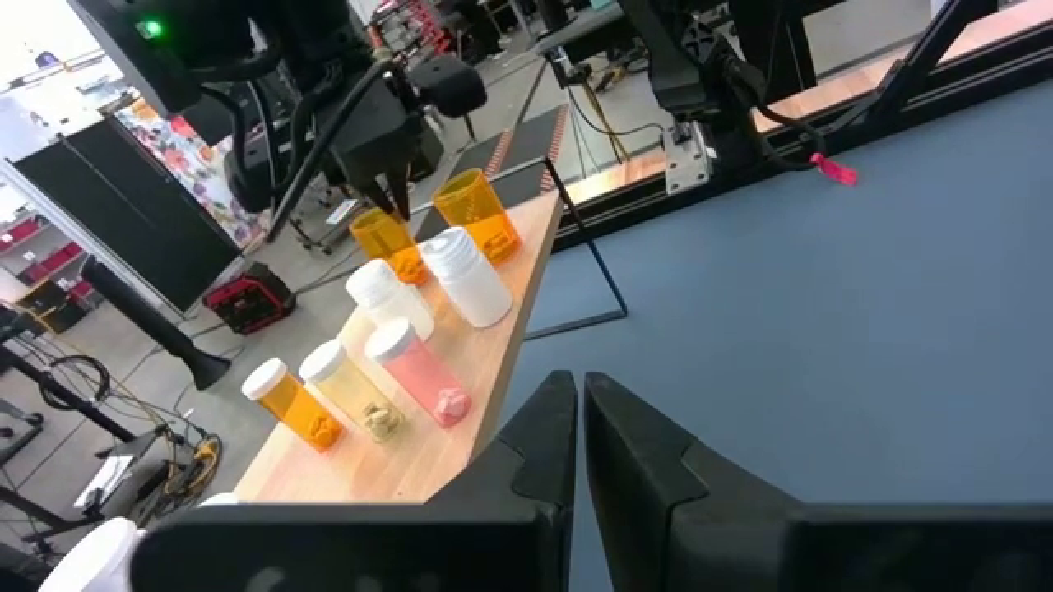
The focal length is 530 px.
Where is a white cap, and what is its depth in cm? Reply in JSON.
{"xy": [265, 377], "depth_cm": 30.8}
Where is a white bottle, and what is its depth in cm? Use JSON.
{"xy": [463, 270], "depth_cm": 32.8}
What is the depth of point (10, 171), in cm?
316.0
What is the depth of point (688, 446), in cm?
7.1
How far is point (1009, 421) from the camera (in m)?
0.29
